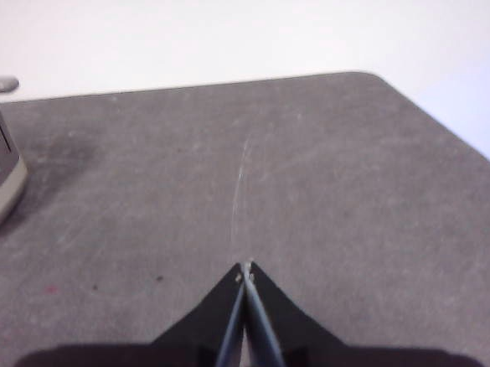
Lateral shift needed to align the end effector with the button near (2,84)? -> 9.0 inches left
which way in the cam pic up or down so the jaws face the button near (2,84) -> up
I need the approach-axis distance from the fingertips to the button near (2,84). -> 10.6 inches
